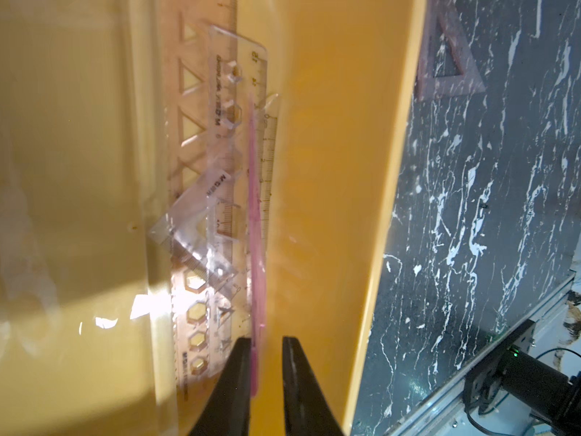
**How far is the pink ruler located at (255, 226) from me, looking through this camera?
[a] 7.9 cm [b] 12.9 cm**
b

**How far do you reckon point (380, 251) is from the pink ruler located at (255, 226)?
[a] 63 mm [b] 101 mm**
a

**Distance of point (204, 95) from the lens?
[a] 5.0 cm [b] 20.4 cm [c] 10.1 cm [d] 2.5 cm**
c

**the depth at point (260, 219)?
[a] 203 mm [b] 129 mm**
b

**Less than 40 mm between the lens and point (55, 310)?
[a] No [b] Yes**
a

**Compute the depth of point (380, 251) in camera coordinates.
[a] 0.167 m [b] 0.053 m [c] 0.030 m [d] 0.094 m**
d

